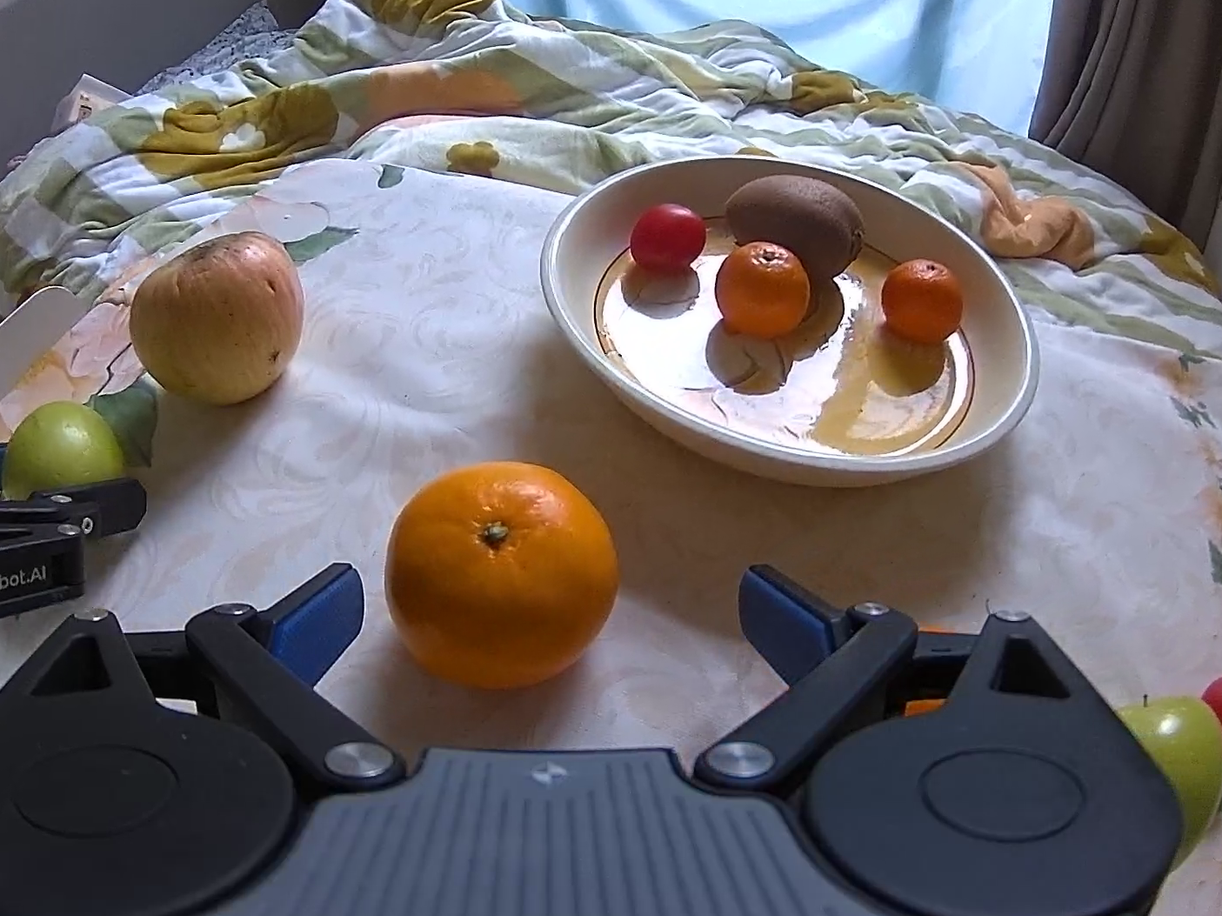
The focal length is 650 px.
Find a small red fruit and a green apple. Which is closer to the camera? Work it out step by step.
Small red fruit: at (670, 234), depth: about 25.3 cm
Green apple: at (61, 446), depth: about 17.2 cm
Compare the depths: 17.2 < 25.3
Closer: green apple
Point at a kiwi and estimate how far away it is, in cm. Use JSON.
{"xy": [805, 215], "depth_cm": 23.3}
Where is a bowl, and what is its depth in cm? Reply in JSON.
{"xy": [998, 364], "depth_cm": 20.1}
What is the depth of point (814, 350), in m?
0.232
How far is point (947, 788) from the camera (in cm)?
4.4
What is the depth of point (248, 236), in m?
0.216
